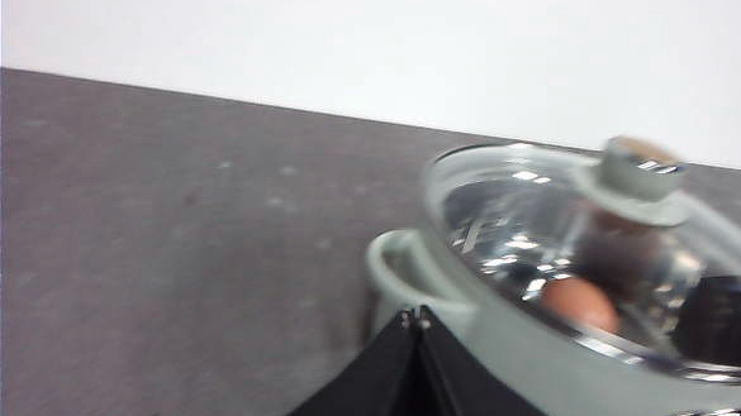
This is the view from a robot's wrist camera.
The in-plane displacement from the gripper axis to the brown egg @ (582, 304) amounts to 11 cm to the right and 12 cm down.
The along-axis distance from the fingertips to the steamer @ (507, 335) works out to 12 cm.
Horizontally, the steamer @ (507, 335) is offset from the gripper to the right.
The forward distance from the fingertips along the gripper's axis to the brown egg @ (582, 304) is 21 cm.
